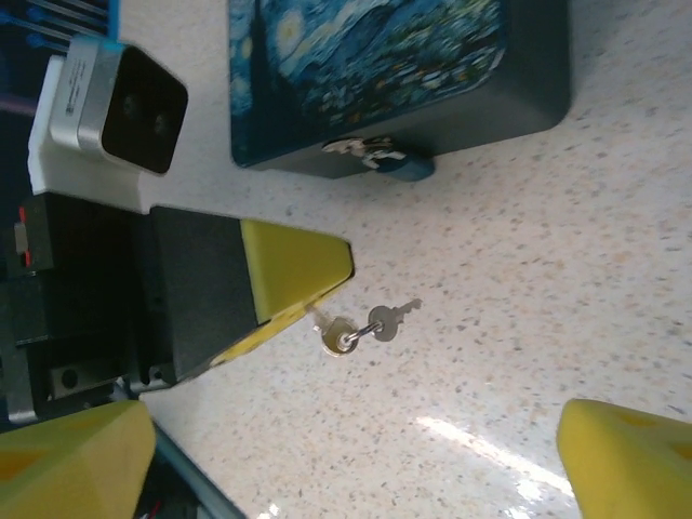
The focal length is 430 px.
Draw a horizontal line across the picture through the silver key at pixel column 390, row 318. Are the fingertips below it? Yes.
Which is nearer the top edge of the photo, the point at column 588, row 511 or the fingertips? The fingertips are nearer the top of the photo than the point at column 588, row 511.
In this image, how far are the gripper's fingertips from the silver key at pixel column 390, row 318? Around 17.3 cm, I'd say.
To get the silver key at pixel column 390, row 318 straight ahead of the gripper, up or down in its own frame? It's down.
